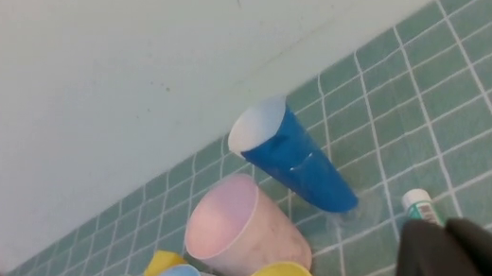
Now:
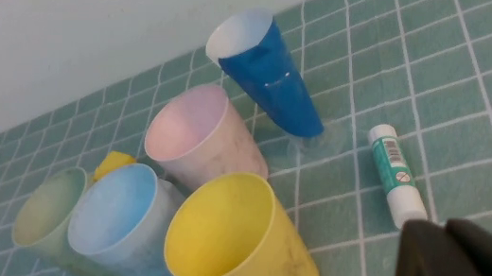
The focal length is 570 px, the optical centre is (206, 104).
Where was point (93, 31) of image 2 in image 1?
[124, 134]
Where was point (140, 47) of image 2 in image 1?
[171, 141]
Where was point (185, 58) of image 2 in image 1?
[216, 144]
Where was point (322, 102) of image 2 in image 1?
[352, 172]
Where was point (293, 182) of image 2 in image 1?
[338, 259]
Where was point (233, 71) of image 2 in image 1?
[257, 161]
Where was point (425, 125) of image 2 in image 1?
[456, 183]
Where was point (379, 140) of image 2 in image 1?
[414, 206]
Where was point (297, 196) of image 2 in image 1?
[344, 273]
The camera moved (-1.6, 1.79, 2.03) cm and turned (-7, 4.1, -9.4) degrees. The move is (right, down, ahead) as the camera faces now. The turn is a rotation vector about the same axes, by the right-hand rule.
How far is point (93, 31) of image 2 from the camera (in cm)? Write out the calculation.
Same point in image 1: (124, 134)
Lens distortion: small
Corrected for the turn = (124, 134) rotated by (7, -4.1, 9.4) degrees = (84, 47)
Shift in y = 47 − 31 = 16 px
Pixels from centre = 47 − 104 = -57 px
Depth = (focal length × move down − pixels from centre × move ahead) / shift = (570 × 1.79 − (-57) × 2.03) / 16 = (1020.3 − (-115.71)) / 16 = 1136.01 / 16 = 71.0 cm
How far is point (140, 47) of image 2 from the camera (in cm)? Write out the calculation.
Same point in image 1: (171, 141)
Lens distortion: small
Corrected for the turn = (171, 141) rotated by (7, -4.1, 9.4) degrees = (130, 62)
Shift in y = 62 − 47 = 15 px
Pixels from centre = 62 − 104 = -42 px
Depth = (focal length × move down − pixels from centre × move ahead) / shift = (570 × 1.79 − (-42) × 2.03) / 15 = (1020.3 − (-85.26)) / 15 = 1105.56 / 15 = 73.7 cm
